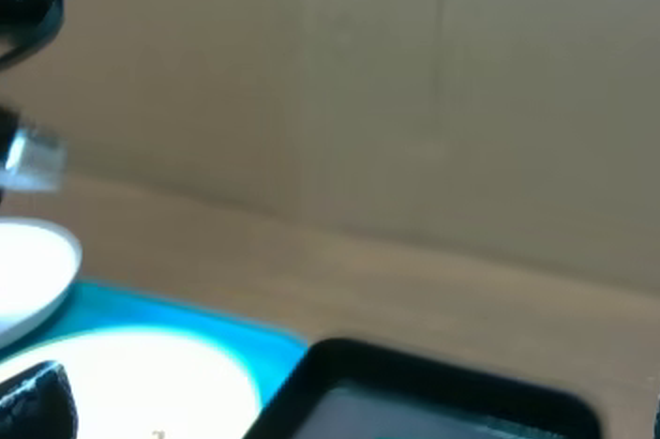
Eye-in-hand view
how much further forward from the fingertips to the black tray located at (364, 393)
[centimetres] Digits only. 24.3
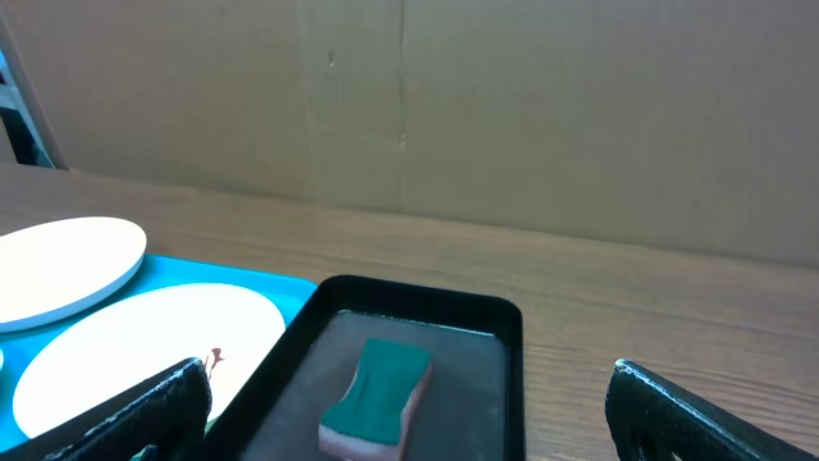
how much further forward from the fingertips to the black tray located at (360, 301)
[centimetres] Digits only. 27.1
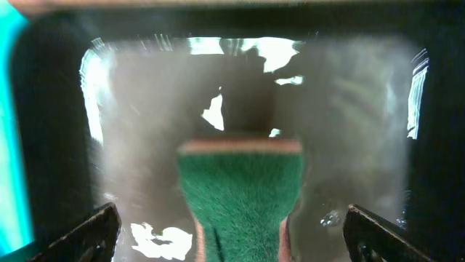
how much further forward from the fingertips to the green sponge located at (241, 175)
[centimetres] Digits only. 1.1
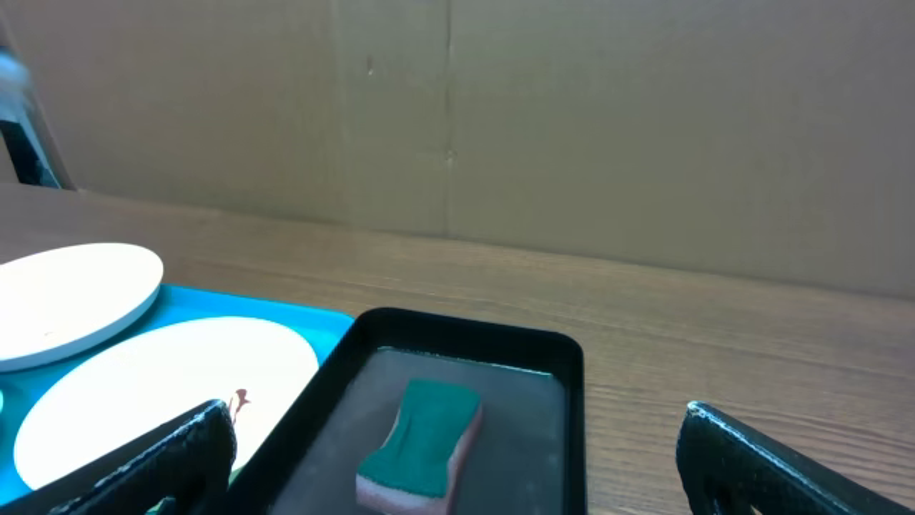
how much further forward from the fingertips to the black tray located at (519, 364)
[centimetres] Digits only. 24.7
